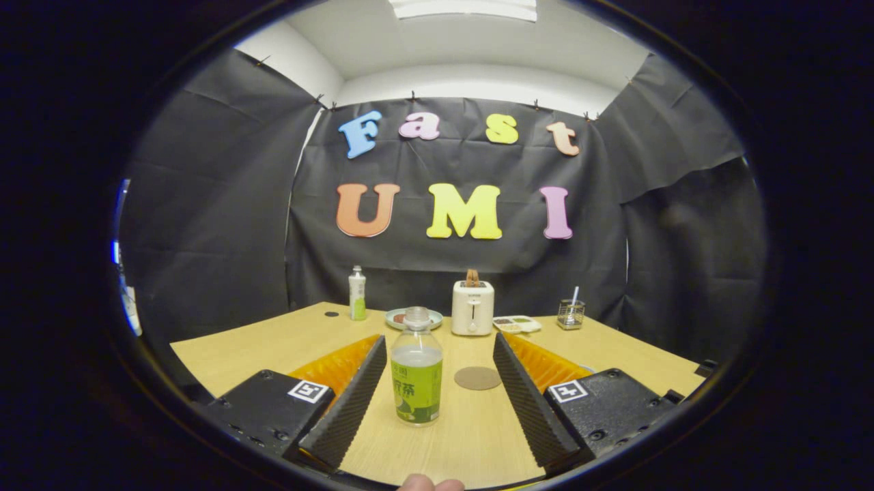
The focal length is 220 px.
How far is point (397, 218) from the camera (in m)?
1.003
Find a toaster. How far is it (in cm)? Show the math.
Location: (472, 297)
Edge pixels: (452, 307), (493, 308)
Span in pixels = √((493 - 452)² + (308 - 307)²) = 41 px
True span ≈ 12.3 cm
Distance from the camera = focal length · true span / span in pixels = 220 · 12.3 / 41 = 66.0 cm
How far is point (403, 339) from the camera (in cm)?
22.0
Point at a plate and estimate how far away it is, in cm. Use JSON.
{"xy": [399, 311], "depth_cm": 82.1}
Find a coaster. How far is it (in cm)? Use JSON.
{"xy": [474, 377], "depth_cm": 36.5}
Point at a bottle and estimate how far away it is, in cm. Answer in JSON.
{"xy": [417, 353], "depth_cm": 20.7}
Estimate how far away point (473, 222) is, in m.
1.006
